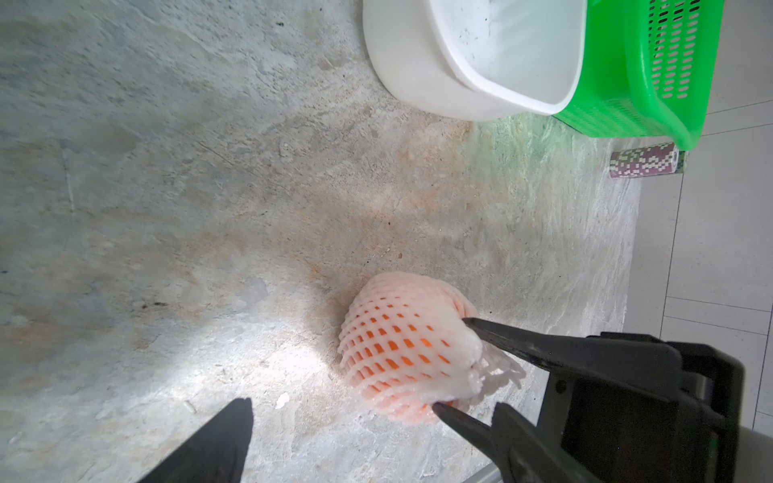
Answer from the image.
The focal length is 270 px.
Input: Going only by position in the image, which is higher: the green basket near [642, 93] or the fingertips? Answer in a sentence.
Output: The green basket near [642, 93] is higher in the image.
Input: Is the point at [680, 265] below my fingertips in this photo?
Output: No.
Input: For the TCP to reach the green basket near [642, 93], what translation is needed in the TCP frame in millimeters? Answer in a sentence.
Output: In the end effector's own frame, reaching the green basket near [642, 93] takes a move of 183 millimeters to the right, 97 millimeters up and 149 millimeters forward.
